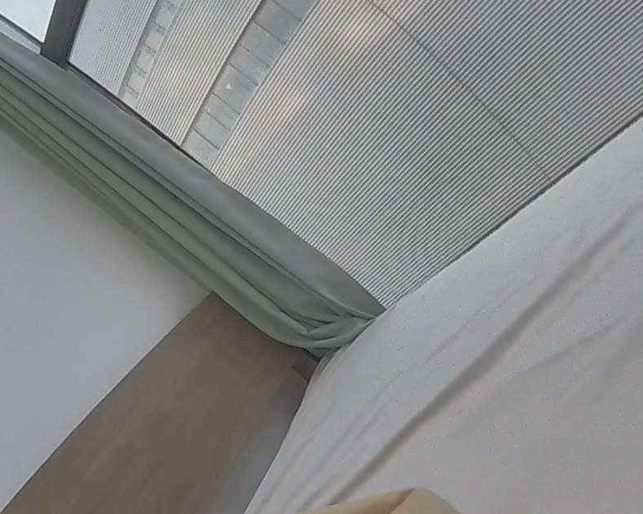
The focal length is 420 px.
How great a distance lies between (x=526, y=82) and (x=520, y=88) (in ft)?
0.078

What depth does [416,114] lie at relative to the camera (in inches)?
49.02

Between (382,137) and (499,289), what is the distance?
661 millimetres

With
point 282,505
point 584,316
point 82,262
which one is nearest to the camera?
point 584,316

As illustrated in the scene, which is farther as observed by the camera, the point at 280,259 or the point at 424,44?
the point at 280,259

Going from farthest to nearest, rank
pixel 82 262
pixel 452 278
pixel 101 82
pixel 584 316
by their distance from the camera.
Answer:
1. pixel 101 82
2. pixel 82 262
3. pixel 452 278
4. pixel 584 316

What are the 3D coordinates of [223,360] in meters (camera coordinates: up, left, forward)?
(-0.323, 0.317, 1.302)

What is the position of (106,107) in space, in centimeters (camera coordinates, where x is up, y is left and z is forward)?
(54.9, 71.6, 137.7)

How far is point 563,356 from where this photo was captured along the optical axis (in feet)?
1.608

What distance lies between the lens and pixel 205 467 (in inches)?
39.91

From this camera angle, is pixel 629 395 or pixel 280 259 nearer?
pixel 629 395

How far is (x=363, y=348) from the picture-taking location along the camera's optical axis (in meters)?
1.232

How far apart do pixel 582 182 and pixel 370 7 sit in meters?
0.727

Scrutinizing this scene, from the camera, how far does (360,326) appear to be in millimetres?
1408

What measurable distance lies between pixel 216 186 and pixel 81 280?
0.532 meters

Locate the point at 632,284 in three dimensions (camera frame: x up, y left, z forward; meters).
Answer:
(-0.011, -0.402, 0.482)

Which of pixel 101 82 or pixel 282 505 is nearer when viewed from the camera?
pixel 282 505

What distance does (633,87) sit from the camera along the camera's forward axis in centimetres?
101.3

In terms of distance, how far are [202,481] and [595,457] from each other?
0.973 metres

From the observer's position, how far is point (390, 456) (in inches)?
24.48

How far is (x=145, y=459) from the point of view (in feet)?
3.083

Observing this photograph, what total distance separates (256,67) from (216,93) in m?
0.166

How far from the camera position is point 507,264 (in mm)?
875
